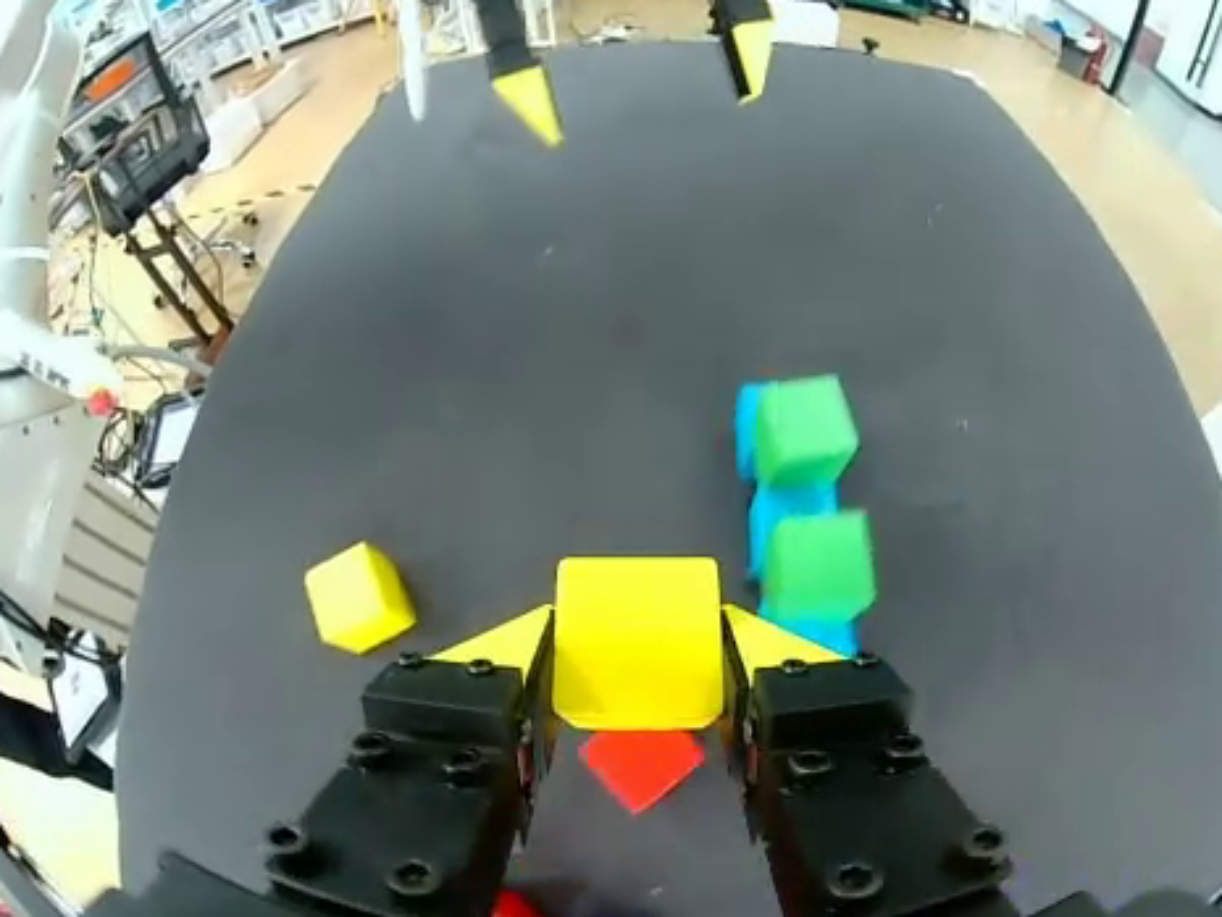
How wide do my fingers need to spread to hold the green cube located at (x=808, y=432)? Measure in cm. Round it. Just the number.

3

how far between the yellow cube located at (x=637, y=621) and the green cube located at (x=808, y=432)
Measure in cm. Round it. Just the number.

11

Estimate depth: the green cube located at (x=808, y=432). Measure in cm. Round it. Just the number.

19

